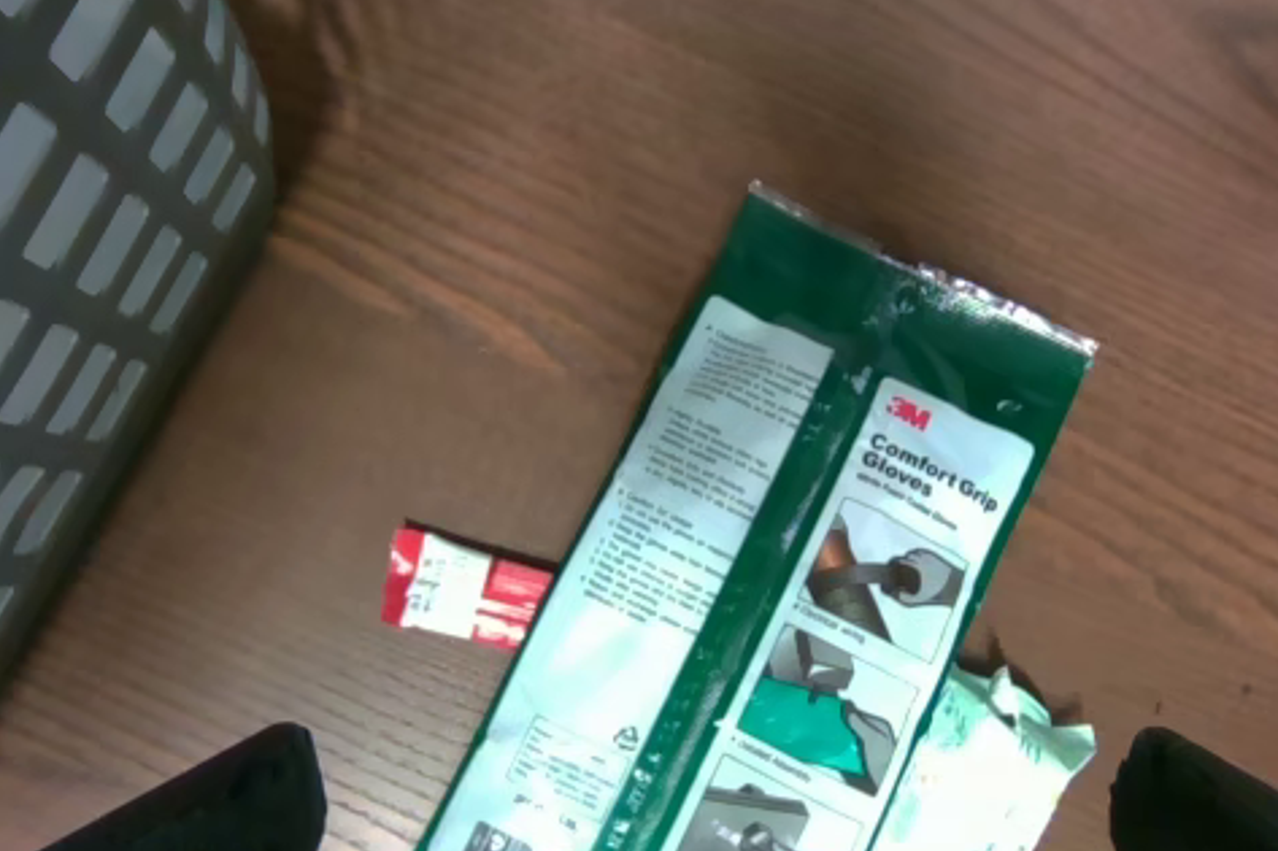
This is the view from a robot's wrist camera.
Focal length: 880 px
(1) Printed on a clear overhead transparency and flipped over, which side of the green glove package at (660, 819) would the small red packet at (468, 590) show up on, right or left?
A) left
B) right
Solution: B)
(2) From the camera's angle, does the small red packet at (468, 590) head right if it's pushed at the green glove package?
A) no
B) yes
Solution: B)
